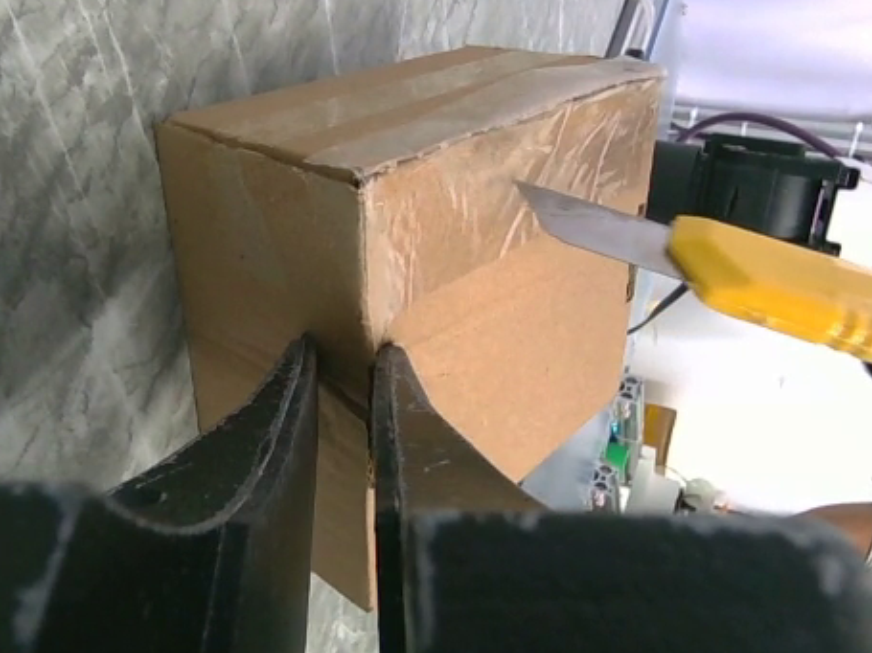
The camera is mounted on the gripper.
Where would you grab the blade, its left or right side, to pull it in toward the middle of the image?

Left

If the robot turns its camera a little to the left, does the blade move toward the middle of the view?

No

